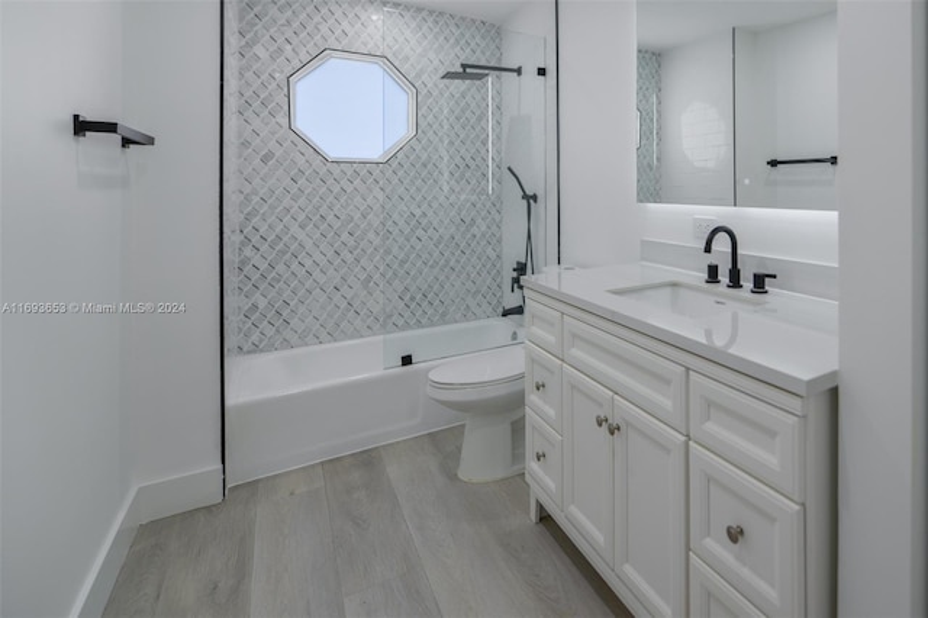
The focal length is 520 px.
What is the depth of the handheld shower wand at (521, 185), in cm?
301.6
